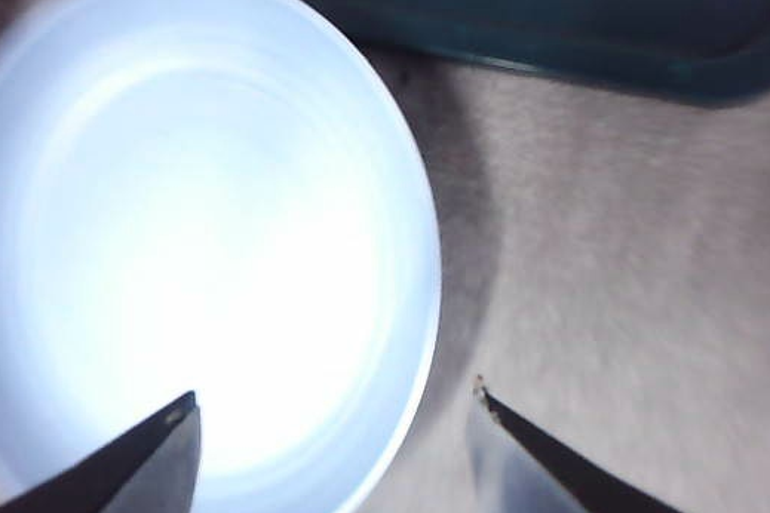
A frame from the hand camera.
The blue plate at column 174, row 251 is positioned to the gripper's left.
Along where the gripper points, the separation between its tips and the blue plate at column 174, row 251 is 0.118 metres.
